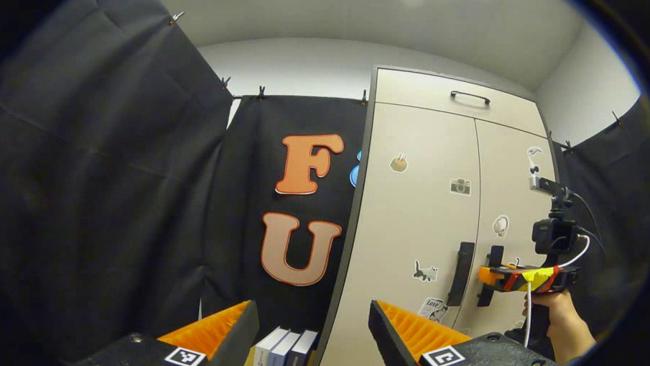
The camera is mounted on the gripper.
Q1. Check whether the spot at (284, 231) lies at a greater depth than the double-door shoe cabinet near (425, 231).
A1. yes

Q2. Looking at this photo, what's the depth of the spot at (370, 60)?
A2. 187cm

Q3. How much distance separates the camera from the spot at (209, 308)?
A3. 71cm

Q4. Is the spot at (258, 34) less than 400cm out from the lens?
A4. yes

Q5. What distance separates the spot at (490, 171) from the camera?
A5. 41cm

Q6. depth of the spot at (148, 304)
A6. 47cm

